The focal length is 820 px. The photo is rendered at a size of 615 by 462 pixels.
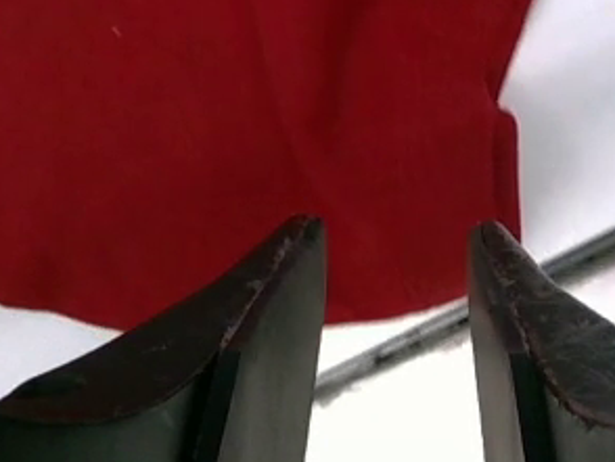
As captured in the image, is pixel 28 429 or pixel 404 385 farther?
pixel 404 385

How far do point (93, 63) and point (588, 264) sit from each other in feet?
0.469

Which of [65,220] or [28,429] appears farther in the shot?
[65,220]

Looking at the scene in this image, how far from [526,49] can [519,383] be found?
139mm

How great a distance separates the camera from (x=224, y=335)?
0.312ft

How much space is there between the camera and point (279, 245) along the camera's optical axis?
12.9cm

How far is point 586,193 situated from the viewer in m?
0.210

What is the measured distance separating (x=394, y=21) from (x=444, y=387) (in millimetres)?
106

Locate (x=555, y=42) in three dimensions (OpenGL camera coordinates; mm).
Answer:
(62, 47, -197)

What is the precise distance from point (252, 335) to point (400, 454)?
0.163m

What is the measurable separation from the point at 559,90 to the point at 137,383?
15.3 cm

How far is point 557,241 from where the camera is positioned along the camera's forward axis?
8.53 inches

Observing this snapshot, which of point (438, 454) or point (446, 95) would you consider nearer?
point (446, 95)

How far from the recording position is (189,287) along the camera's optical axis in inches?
9.48

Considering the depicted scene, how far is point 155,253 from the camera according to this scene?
239 mm

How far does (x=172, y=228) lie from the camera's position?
23.5cm

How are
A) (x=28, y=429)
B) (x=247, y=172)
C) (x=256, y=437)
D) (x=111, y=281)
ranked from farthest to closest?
(x=111, y=281), (x=247, y=172), (x=256, y=437), (x=28, y=429)

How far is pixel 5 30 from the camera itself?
224 mm

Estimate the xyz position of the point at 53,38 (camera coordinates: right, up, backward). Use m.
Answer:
(-0.066, 0.051, -0.222)

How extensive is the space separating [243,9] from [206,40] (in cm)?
1.3

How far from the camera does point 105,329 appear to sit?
25.3 centimetres

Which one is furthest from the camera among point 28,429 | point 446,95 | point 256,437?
point 446,95

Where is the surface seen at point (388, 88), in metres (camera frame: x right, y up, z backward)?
(0.020, 0.036, -0.205)
